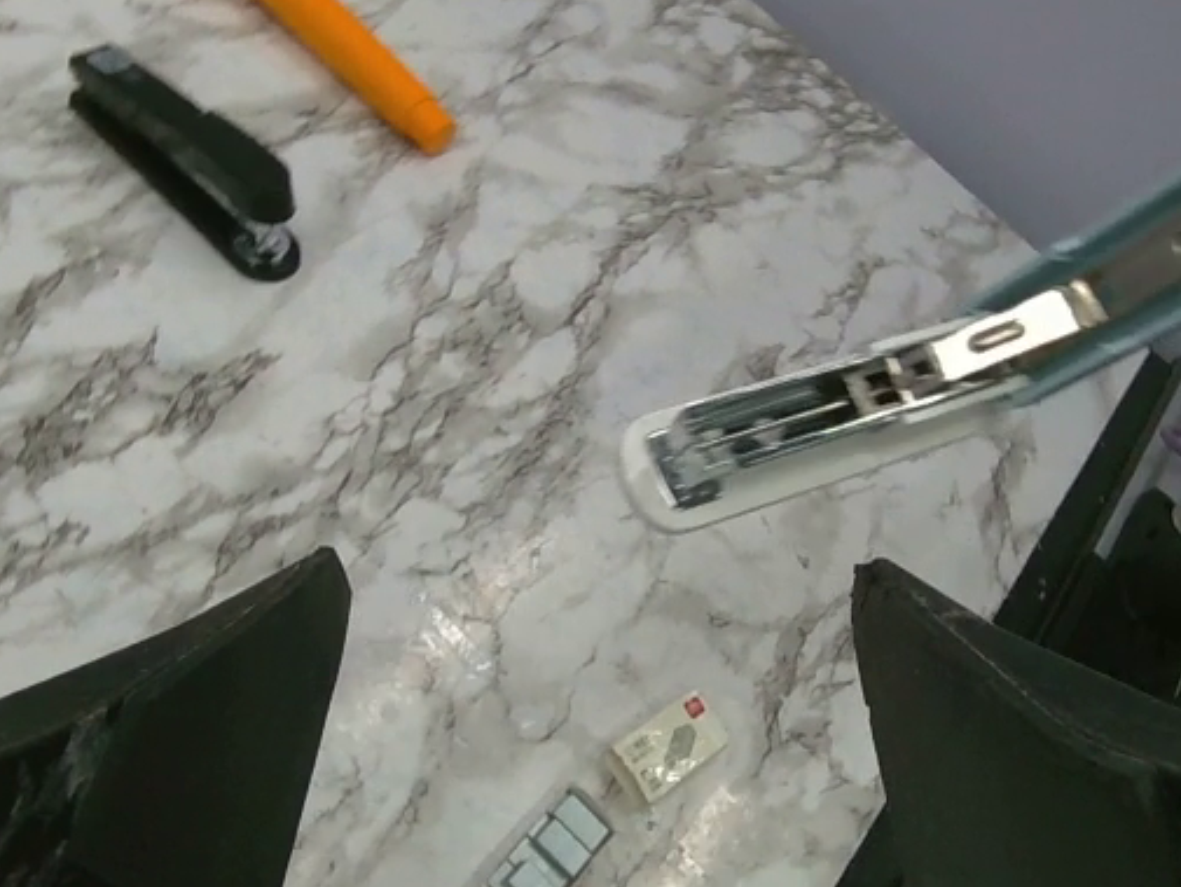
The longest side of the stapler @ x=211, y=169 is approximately 14 cm.
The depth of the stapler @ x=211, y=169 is 44 cm.
